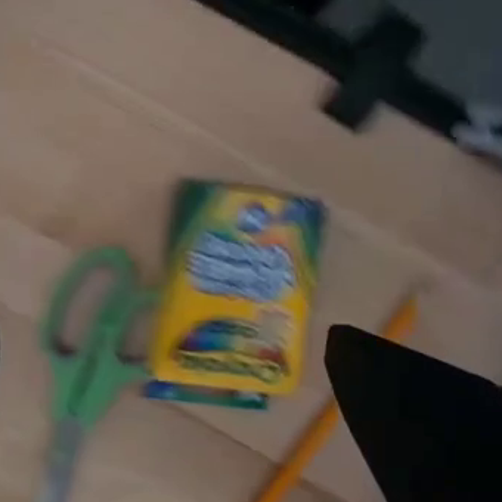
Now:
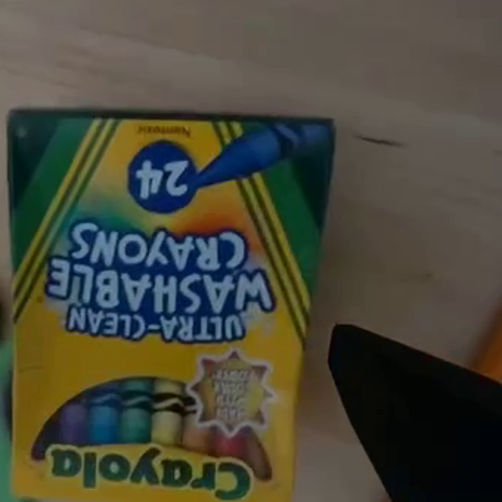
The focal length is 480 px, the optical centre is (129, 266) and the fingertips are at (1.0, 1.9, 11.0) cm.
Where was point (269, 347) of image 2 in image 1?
[292, 305]
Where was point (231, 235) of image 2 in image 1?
[280, 252]
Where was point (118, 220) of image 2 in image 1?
[228, 236]
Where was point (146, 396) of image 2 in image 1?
[228, 326]
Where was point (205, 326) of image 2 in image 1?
[263, 293]
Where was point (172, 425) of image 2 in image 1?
[241, 342]
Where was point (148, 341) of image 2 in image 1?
[235, 298]
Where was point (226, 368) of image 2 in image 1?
[271, 314]
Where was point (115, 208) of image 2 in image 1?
[227, 230]
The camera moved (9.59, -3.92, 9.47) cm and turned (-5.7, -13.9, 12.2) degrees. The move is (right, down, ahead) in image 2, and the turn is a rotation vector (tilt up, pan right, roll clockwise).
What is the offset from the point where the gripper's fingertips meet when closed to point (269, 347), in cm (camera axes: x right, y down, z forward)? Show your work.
In image 1: (292, 305)
Lens distortion: small
With the camera's turn undone = (292, 305) rotated by (5.7, 13.9, -12.2) degrees = (436, 206)
Disparity in x = 436 − 269 = 167 px
Pixels from centre = 436 − 129 = 307 px
Depth = (focal length × move right − pixels from centre × move ahead) / disparity = (480 × 9.59 − 307 × 9.47) / 167 = (4603.2 − 2907.29) / 167 = 1695.91 / 167 = 10.2 cm
Right of the camera = (x − centre x) × depth / focal length = (269 − 129) × 10.2 / 480 = 3.0 cm
Down from the camera = (y − centre y) × depth / focal length = (347 − 266) × 10.2 / 480 = 1.7 cm
Offset = (right, down, depth) − fingertips = (3.0, 1.7, 10.2) − (1.0, 1.9, 11.0) = (2.0, -0.2, -0.8) cm
Between the fingers? yes
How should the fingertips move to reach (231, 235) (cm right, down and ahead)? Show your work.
In image 1: (280, 252)
Lens distortion: small
With the camera's turn undone = (280, 252) rotated by (5.7, 13.9, -12.2) degrees = (411, 150)
Disparity in x = 411 − 231 = 180 px
Pixels from centre = 411 − 129 = 282 px
Depth = (focal length × move right − pixels from centre × move ahead) / disparity = (480 × 9.59 − 282 × 9.47) / 180 = (4603.2 − 2670.54) / 180 = 1932.66 / 180 = 10.7 cm
Right of the camera = (x − centre x) × depth / focal length = (231 − 129) × 10.7 / 480 = 2.3 cm
Down from the camera = (y − centre y) × depth / focal length = (235 − 266) × 10.7 / 480 = -0.7 cm
Offset = (right, down, depth) − fingertips = (2.3, -0.7, 10.7) − (1.0, 1.9, 11.0) = (1.3, -2.6, -0.3) cm
Between the fingers? no
